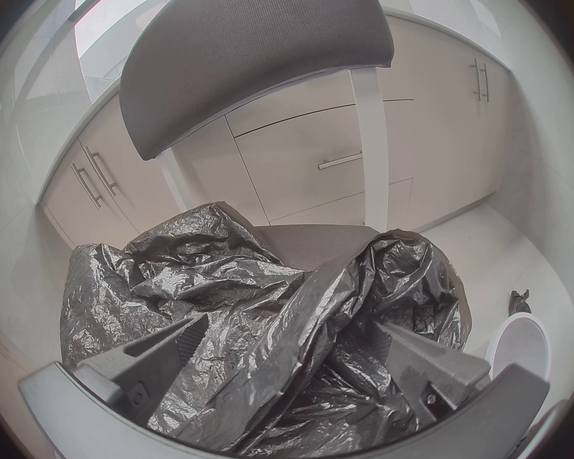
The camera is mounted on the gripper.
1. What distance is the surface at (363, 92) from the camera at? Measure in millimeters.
120
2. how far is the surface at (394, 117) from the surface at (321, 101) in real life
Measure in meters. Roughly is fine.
0.19
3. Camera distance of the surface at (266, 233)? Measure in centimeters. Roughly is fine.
22
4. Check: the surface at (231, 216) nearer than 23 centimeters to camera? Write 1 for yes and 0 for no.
1
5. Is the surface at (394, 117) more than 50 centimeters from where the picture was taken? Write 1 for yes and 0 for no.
0
